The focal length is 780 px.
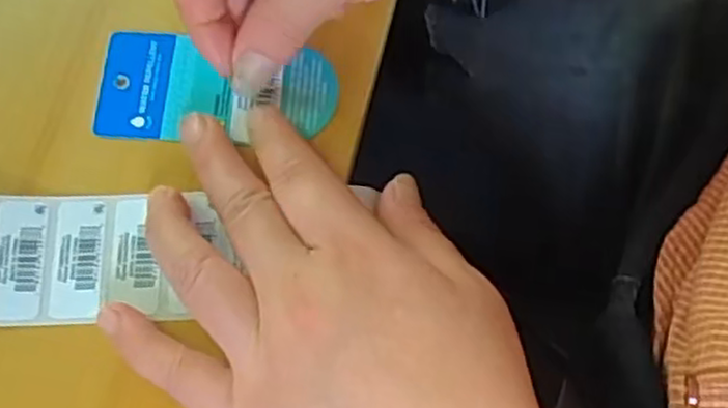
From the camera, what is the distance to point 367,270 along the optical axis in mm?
241

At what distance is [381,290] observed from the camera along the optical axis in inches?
9.38

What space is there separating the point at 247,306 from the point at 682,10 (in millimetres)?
265

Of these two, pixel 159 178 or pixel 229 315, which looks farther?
pixel 159 178

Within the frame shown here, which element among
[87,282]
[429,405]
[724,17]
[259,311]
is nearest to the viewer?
[429,405]

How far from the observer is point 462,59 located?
396 millimetres

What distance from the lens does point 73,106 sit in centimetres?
31.5

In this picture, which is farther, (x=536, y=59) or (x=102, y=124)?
(x=536, y=59)

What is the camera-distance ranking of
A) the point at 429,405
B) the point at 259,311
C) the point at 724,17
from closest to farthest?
the point at 429,405
the point at 259,311
the point at 724,17

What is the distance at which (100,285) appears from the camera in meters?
0.286

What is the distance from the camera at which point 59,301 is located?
28.5cm

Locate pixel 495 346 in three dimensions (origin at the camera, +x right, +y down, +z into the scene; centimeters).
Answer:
(4.0, 4.4, 23.9)

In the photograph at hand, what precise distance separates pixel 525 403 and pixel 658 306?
0.409 feet

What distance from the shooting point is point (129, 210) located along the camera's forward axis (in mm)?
295

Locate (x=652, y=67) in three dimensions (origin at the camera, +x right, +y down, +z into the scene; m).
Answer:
(0.141, -0.066, 0.380)

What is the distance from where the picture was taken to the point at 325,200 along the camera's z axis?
261mm

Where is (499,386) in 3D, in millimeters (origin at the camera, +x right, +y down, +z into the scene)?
(40, 54, 230)

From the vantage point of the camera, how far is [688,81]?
1.232 feet

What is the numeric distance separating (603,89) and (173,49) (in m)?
0.207

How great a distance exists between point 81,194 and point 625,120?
254 millimetres

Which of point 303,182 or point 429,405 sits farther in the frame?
point 303,182

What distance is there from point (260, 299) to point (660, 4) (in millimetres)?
258
